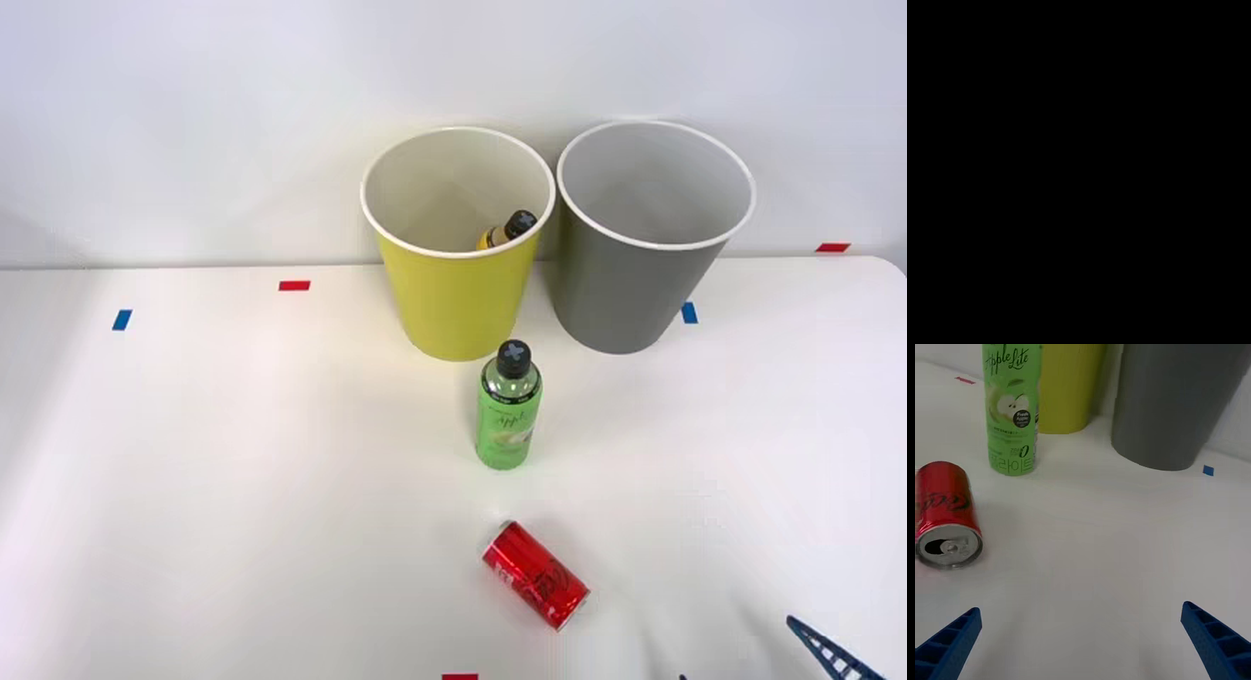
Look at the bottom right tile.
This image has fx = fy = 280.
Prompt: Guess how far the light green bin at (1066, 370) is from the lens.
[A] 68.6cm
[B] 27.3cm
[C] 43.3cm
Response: C

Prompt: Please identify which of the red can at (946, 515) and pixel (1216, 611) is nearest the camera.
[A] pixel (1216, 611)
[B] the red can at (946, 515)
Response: B

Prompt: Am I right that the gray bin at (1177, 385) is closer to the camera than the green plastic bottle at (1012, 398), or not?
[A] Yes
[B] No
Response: B

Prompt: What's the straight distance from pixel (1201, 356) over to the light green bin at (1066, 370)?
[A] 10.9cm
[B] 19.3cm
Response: B

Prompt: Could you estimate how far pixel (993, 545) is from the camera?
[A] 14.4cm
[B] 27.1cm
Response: B

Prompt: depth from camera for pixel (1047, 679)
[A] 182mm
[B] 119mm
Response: A

